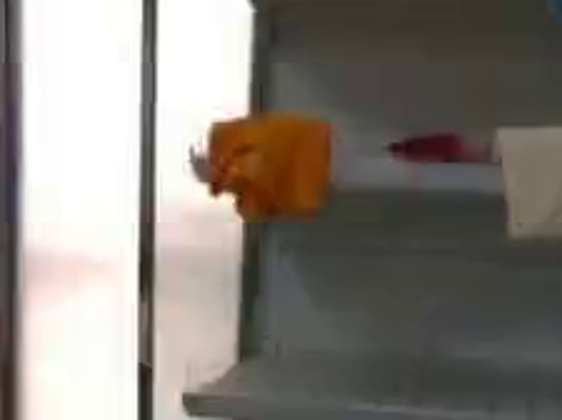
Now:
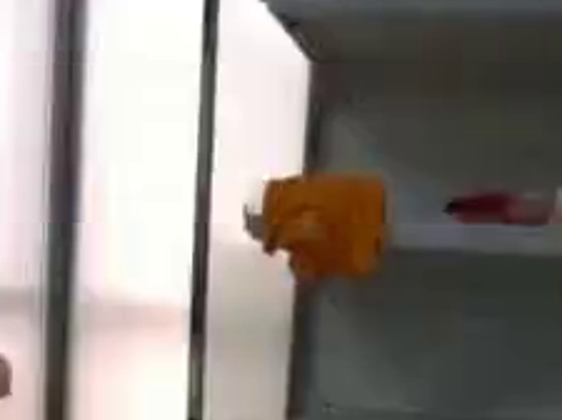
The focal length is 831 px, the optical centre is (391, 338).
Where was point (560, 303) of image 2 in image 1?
[500, 240]
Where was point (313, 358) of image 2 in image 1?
[263, 302]
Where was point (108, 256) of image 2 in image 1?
[53, 208]
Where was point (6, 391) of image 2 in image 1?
out of view
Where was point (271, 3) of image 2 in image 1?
out of view
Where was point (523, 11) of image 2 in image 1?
out of view
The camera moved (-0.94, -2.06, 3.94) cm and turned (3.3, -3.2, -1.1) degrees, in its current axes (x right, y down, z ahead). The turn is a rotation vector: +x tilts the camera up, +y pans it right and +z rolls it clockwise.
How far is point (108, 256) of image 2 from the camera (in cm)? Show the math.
In image 1: (53, 208)
Lens distortion: small
Without the rotation = (53, 208) rotated by (-3.3, 3.2, 1.1) degrees = (110, 253)
Parallax in y = 253 − 256 = -3 px, too small to triangulate
Depth ≈ 194.1 cm
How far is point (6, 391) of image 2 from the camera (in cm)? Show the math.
In image 1: out of view, so can't triangulate
Depth ≈ 181.0 cm
